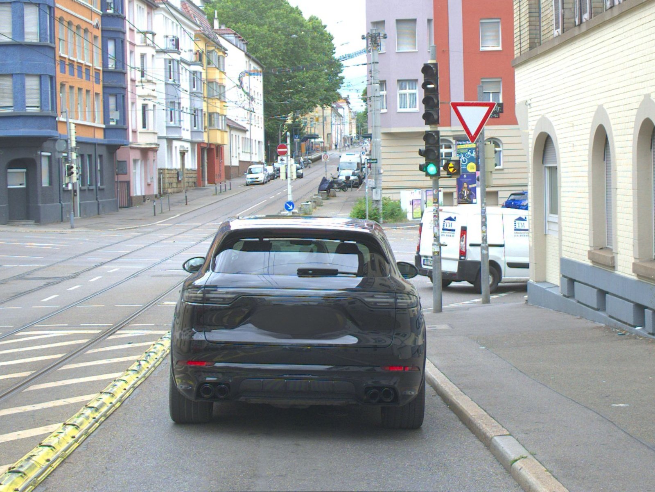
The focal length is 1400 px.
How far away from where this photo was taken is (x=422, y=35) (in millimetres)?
78094

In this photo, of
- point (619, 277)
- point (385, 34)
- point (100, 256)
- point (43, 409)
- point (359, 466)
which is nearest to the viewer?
point (359, 466)

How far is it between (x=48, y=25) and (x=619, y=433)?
194 ft

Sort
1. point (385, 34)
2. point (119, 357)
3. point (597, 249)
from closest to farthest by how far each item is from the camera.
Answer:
1. point (119, 357)
2. point (597, 249)
3. point (385, 34)

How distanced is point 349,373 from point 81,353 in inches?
315

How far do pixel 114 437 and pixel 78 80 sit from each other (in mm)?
64677

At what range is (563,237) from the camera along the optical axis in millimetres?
24738

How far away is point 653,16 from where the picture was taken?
17.1 metres

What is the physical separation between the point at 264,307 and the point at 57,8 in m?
58.8

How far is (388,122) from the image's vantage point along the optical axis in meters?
64.5

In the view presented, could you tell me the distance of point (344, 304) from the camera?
32.7 ft

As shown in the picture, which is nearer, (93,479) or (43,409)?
(93,479)

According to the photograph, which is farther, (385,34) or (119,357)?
(385,34)

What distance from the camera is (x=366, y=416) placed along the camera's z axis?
10655 millimetres

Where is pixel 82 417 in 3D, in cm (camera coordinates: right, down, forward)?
(-200, 139, 1142)

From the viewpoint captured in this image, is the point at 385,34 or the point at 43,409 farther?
the point at 385,34

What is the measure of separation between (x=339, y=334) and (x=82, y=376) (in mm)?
5387

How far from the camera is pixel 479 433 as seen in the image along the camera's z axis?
35.7 ft

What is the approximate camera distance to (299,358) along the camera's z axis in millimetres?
9845

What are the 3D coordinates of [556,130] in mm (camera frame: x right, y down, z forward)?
(3904, -1947, 23959)

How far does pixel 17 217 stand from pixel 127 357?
5154 cm

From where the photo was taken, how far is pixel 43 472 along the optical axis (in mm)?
8525

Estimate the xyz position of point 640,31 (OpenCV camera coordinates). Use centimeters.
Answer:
(396, -270, 1777)
